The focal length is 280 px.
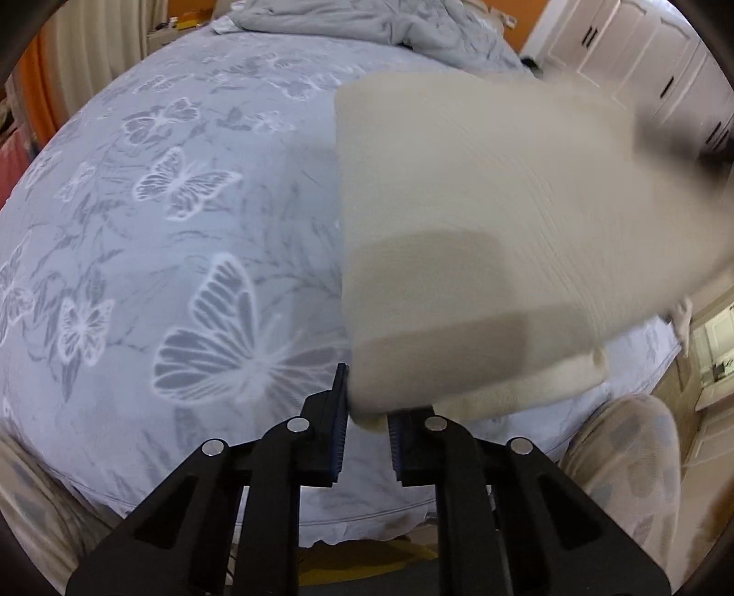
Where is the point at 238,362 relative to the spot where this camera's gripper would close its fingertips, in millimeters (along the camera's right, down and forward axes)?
(-80, 5, 31)

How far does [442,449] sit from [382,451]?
10.6cm

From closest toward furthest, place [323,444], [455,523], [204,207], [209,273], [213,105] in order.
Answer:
[455,523] < [323,444] < [209,273] < [204,207] < [213,105]

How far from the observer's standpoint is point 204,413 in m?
0.14

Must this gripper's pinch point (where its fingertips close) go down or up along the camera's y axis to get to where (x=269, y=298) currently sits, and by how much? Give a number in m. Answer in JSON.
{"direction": "up", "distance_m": 0.035}

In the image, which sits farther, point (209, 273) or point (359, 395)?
point (209, 273)

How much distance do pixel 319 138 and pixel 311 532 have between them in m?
0.37

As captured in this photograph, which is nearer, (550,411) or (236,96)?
(550,411)

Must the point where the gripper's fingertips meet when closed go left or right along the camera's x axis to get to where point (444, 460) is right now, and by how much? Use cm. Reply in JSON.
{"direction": "right", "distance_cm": 2.1}

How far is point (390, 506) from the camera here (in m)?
0.15

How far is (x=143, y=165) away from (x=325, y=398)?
0.32 metres

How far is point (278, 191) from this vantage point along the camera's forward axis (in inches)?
9.21

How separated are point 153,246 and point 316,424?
0.663 feet

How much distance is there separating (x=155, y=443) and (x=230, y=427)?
5.6 centimetres

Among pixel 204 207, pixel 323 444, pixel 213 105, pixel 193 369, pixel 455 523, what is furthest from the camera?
pixel 213 105

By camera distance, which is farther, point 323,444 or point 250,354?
point 250,354

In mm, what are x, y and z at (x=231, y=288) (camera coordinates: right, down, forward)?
(-94, -7, 183)

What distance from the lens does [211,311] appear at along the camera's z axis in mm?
172

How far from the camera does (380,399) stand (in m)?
0.09

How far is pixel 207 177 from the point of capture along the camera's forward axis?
223 millimetres

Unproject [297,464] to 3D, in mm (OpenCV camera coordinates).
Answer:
(-19, 45, 67)

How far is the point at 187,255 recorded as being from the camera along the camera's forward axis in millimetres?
184

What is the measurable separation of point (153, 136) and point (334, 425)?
0.39m

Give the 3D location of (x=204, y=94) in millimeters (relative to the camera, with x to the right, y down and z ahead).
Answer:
(-254, -321, 302)

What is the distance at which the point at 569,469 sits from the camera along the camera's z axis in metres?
0.19

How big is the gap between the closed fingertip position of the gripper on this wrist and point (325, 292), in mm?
85

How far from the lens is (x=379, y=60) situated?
1.834 feet
